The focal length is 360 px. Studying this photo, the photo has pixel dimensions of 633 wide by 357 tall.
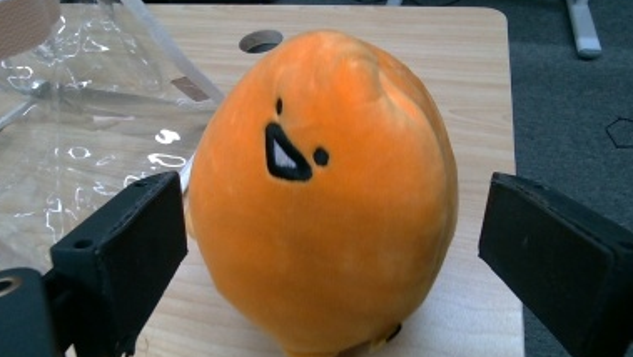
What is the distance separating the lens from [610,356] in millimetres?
69

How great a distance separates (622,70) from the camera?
1249 millimetres

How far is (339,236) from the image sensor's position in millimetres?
119

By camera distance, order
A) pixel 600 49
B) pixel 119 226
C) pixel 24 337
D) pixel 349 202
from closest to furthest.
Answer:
pixel 24 337 → pixel 119 226 → pixel 349 202 → pixel 600 49

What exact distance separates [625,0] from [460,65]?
1751 mm

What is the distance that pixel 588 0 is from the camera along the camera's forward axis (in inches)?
60.72

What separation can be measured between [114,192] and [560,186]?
42.17 inches

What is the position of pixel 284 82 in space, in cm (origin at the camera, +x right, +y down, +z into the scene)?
(-1.1, -3.2, 11.9)

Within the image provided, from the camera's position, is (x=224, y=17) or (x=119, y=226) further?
(x=224, y=17)

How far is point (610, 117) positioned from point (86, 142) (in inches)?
53.63

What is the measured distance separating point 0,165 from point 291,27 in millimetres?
318

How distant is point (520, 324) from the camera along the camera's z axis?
191mm

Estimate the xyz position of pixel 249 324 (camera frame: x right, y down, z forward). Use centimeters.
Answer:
(-3.8, 8.3, 20.5)

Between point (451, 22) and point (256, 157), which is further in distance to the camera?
point (451, 22)

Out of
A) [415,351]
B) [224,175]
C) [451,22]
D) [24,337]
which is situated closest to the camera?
[24,337]

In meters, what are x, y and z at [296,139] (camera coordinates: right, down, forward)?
(-0.007, -0.013, 0.119)

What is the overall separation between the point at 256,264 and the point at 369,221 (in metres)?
0.048

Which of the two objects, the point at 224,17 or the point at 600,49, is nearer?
the point at 224,17

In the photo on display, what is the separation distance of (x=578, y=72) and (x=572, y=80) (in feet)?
0.179

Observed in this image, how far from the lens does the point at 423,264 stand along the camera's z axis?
0.402 feet

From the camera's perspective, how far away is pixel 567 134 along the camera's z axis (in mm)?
1091

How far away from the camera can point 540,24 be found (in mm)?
1470

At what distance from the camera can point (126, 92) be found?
35.8 centimetres
